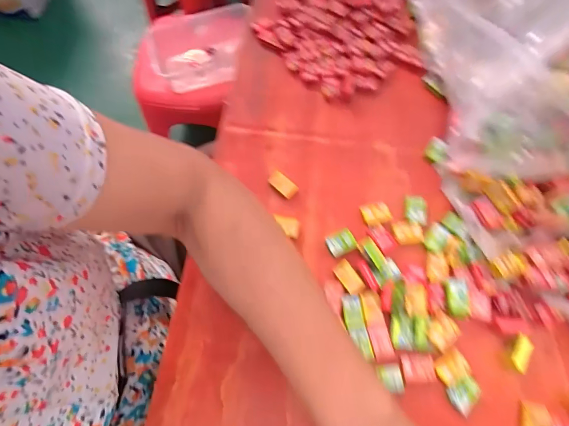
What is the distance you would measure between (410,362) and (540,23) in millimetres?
321

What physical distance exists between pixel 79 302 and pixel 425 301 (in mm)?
268

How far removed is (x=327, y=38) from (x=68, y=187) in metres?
0.35

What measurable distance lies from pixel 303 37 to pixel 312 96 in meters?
0.08

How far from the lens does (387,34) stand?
1.298ft

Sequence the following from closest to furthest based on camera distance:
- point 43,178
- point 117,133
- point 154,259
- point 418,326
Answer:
point 43,178 → point 117,133 → point 418,326 → point 154,259

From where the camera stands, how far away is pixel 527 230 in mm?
297

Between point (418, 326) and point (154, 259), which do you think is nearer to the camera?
point (418, 326)

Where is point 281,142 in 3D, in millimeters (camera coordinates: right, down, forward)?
(-3, -77, 364)

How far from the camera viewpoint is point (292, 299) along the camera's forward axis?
0.762ft

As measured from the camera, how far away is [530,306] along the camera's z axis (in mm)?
284

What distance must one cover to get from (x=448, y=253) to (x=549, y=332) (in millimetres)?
100

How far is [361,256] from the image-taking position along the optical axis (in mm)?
309

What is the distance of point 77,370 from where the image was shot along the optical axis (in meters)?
0.23

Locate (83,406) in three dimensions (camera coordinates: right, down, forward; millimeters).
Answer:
(-137, 132, 225)

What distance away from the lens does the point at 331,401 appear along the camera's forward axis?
0.22 metres

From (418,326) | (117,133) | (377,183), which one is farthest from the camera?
(377,183)

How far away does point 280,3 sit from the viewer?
437mm

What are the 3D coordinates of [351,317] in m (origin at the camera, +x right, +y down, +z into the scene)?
(0.059, 0.092, 0.294)

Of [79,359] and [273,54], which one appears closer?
[79,359]

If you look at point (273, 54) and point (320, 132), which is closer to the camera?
point (320, 132)

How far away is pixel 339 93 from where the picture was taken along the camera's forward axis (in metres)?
0.38

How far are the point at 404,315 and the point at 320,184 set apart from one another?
147mm
